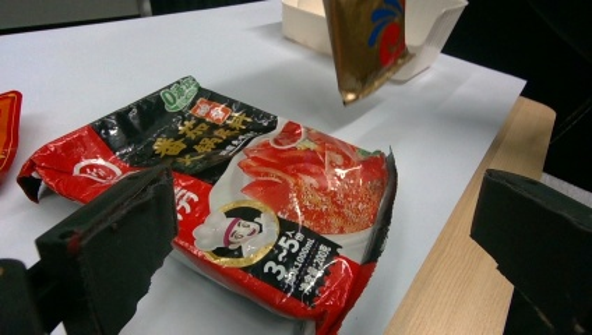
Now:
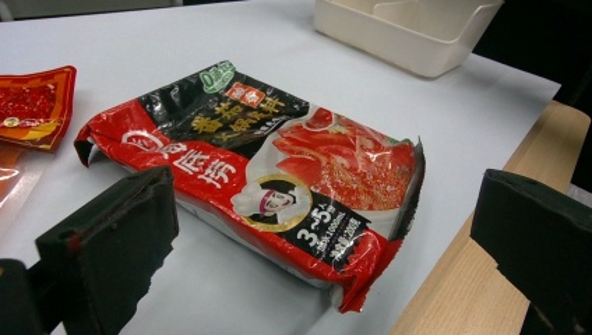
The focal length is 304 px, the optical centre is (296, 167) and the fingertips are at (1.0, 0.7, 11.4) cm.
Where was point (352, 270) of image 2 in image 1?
[323, 303]
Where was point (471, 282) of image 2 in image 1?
[450, 293]
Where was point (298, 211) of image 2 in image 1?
[264, 241]
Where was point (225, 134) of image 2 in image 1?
[189, 157]
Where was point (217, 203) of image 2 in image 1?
[177, 237]
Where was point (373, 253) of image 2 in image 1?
[345, 281]
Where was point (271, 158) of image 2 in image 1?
[236, 182]
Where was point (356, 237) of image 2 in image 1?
[327, 266]
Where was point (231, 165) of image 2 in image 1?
[193, 193]
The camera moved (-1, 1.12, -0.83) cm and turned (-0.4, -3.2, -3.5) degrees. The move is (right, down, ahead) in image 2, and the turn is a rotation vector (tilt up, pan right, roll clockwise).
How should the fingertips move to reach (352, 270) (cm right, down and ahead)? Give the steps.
In image 1: (323, 303)
Lens distortion: small
With the camera's turn undone = (323, 303) rotated by (0.4, 3.2, 3.5) degrees = (332, 303)
Parallax in y = 303 - 270 = 33 px
Pixels from centre = 303 - 167 = 136 px
Depth = (focal length · move down - pixels from centre · move ahead) / parallax = (304 · 1.12 - 136 · (-0.83)) / 33 = (340.48 - (-112.88)) / 33 = 453.36 / 33 = 13.7 cm
Right of the camera = (x - centre x) · depth / focal length = (352 - 296) · 13.7 / 304 = 2.5 cm
Down from the camera = (y - centre y) · depth / focal length = (270 - 167) · 13.7 / 304 = 4.6 cm
Offset = (right, down, depth) - fingertips = (2.5, 4.6, 13.7) - (1.0, 0.7, 11.4) = (1.5, 3.9, 2.3) cm
If I closed now, would that point be between the fingertips? no
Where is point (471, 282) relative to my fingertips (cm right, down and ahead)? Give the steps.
In image 1: (450, 293)
Lens distortion: small
With the camera's turn undone = (450, 293) rotated by (0.4, 3.2, 3.5) degrees = (463, 304)
Parallax in y = 304 - 282 = 22 px
Pixels from centre = 304 - 167 = 137 px
Depth = (focal length · move down - pixels from centre · move ahead) / parallax = (304 · 1.12 - 137 · (-0.83)) / 22 = (340.48 - (-113.71)) / 22 = 454.19 / 22 = 20.6 cm
Right of the camera ≈ 12.0 cm
Down from the camera ≈ 7.9 cm
Offset = (right, down, depth) - fingertips = (12.0, 7.9, 20.6) - (1.0, 0.7, 11.4) = (11.0, 7.2, 9.2) cm
If I closed now, would that point be between the fingertips? no
